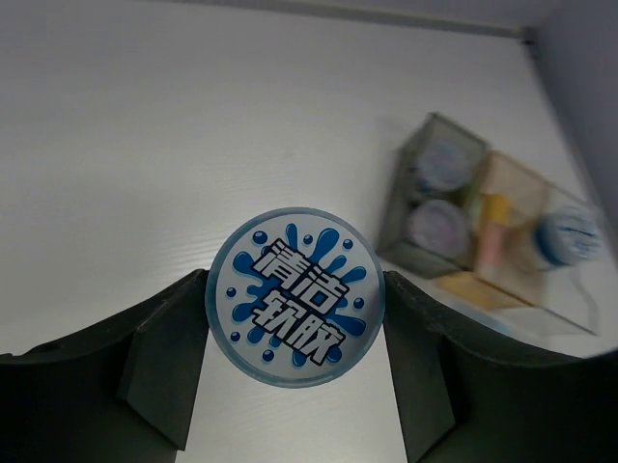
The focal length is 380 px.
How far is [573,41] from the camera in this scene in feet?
2.011

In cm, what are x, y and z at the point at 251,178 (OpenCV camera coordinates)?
(-5.9, -5.7, 37.0)

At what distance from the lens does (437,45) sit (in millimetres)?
530

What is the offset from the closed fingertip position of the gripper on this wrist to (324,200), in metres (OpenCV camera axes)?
(0.019, -0.054, 0.242)

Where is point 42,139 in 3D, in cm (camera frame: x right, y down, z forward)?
(-22.8, -8.3, 31.6)

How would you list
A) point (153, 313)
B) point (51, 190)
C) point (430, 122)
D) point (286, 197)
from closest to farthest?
point (153, 313) < point (51, 190) < point (286, 197) < point (430, 122)

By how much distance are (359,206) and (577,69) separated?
497 mm

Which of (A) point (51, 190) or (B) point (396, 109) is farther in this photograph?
(B) point (396, 109)

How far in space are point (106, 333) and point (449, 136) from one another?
39.5 centimetres

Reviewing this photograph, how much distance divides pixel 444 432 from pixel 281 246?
2.98 inches

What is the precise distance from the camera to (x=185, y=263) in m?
0.326

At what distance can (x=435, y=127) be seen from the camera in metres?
0.398

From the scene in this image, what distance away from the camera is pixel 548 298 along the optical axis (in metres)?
0.460

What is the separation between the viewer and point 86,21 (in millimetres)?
360

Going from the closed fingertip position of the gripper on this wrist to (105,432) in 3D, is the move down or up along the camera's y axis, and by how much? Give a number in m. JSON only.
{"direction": "down", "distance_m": 0.021}

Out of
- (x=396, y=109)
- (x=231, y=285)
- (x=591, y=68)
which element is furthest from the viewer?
(x=591, y=68)

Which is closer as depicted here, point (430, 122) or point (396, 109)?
point (430, 122)

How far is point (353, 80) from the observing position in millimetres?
455

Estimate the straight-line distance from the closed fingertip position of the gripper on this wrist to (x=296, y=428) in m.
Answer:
0.223

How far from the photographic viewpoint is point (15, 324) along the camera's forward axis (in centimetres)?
27.3

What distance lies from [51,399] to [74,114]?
0.350 metres

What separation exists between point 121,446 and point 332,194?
0.336 meters

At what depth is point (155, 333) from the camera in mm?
92

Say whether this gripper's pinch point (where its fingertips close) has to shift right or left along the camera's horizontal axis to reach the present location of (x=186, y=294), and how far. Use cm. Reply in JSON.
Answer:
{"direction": "left", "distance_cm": 3.2}

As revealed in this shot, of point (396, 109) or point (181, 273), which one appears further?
point (396, 109)

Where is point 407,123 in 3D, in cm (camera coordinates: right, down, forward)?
(11.8, -13.9, 46.4)

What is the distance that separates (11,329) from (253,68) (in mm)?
326
